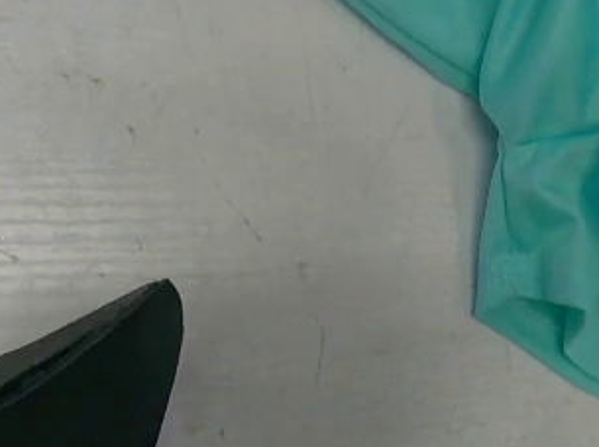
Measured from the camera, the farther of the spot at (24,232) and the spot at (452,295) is the spot at (452,295).
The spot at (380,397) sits 245 mm from the camera.
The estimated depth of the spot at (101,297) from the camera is 225 mm.
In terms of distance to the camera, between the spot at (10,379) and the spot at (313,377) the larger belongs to the spot at (313,377).
